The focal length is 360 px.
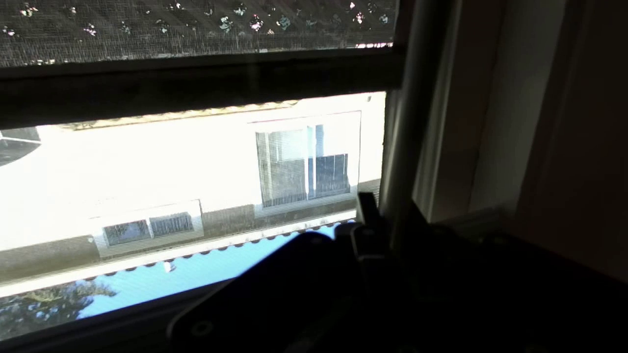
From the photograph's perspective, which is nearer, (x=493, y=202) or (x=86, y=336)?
(x=86, y=336)

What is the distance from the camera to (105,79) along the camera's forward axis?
0.199 m

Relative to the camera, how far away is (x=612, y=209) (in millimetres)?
288

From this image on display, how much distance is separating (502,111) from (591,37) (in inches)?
2.58

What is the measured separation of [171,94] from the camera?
215mm

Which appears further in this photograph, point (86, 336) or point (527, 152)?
point (527, 152)

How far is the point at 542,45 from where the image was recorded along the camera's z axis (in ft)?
0.747

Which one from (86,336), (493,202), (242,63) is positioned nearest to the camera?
(86,336)

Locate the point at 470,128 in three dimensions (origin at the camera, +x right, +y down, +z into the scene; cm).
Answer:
(11.8, -3.8, 27.7)

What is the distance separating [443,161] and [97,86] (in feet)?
0.778

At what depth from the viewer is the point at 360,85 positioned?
0.865 feet

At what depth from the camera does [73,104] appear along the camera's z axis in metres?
0.196

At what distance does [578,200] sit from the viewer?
0.908 ft

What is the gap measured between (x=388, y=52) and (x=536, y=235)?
18.2cm

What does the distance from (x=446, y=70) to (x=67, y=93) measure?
0.234 meters

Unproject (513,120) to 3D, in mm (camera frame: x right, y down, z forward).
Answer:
(140, -40, 256)

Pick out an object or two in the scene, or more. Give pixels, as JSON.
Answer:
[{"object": "rod", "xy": [416, 108]}]

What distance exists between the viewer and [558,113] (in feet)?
0.786
